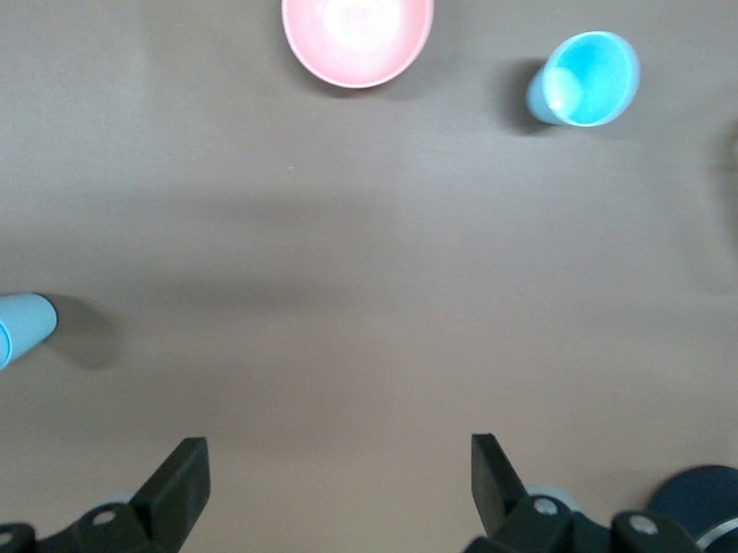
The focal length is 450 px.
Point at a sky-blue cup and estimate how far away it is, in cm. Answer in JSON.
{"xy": [585, 85], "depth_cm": 44.5}
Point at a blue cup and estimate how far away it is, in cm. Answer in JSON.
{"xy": [27, 313], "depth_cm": 47.8}
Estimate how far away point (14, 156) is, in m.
0.488
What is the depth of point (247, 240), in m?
0.504
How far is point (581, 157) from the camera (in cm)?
47.4
